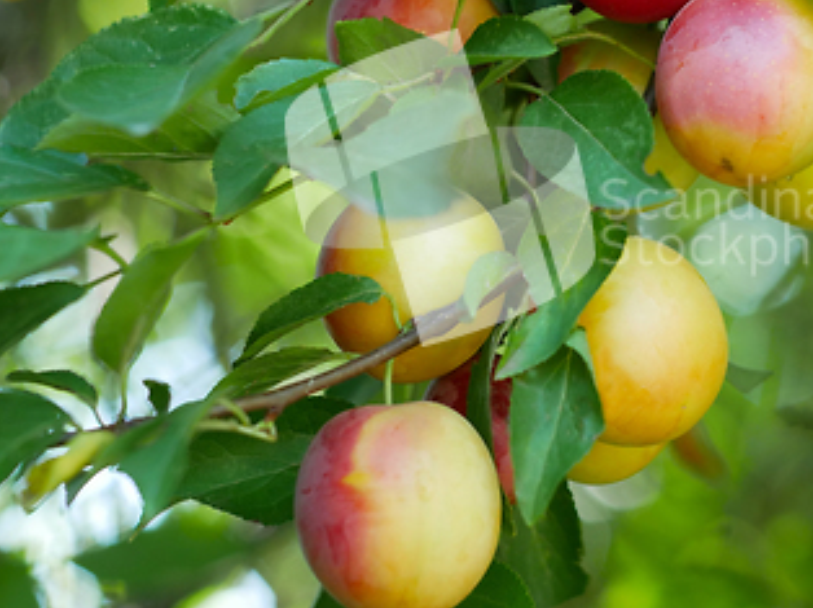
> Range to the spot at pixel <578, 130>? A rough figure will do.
27 centimetres
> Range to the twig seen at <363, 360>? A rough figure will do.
27 centimetres
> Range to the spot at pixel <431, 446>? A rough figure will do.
27 centimetres
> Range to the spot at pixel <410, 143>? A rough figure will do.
26 centimetres
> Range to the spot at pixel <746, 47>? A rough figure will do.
27 centimetres
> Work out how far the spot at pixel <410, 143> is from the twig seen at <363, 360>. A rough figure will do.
4 centimetres
